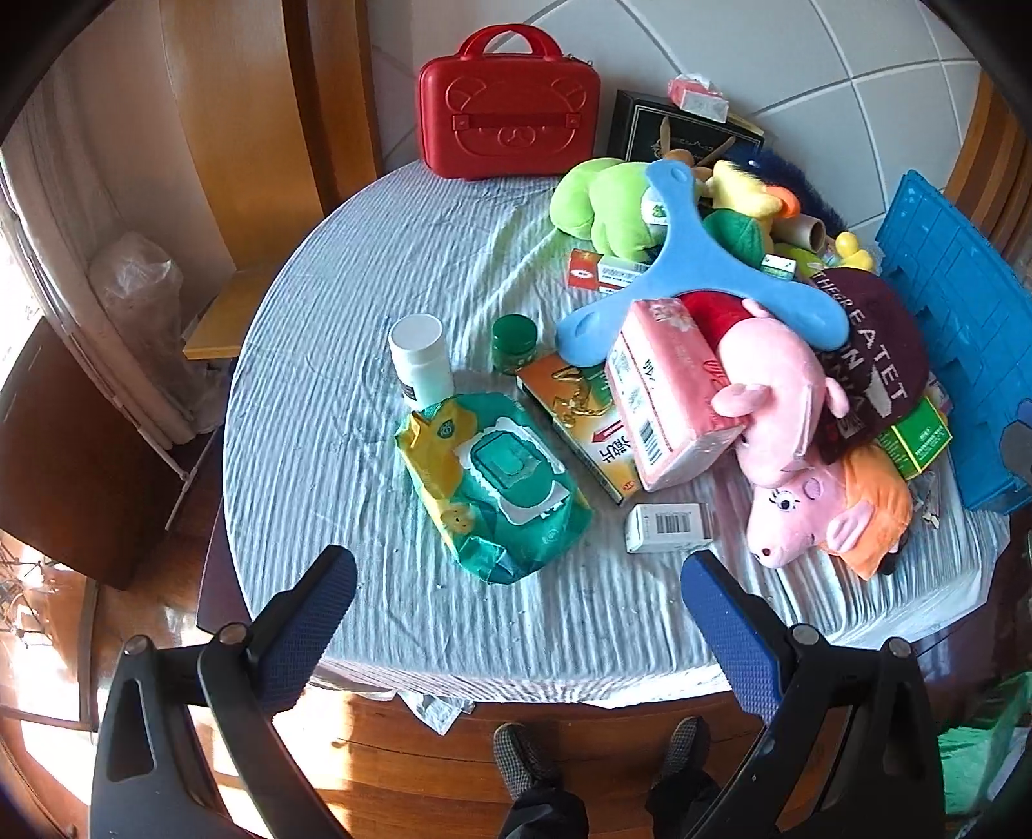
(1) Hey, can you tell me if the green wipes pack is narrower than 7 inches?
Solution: Yes
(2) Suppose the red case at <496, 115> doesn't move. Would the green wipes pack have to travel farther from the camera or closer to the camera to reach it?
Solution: Farther
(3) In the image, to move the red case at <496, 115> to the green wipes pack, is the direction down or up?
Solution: Down
